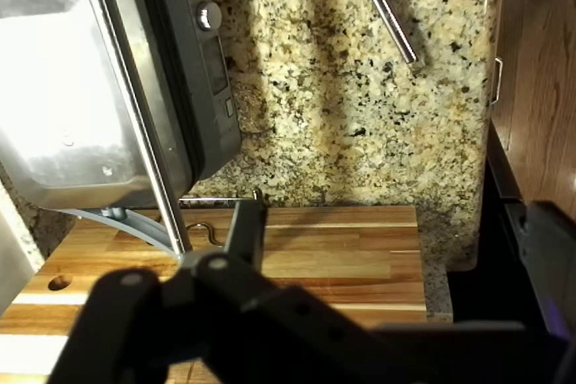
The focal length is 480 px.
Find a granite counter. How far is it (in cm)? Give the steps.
Position in the image: (342, 87)
Edges: (239, 122), (486, 127)
Size in pixels = √((486 − 239)² + (127 − 122)²) = 247 px
Actual size ≈ 32.7 cm
Distance from the camera = focal length × actual size ÷ size in pixels = 480 × 32.7 ÷ 247 = 63.5 cm
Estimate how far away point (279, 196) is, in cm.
72.9
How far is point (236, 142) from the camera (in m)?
0.65
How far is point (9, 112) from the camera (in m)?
0.54
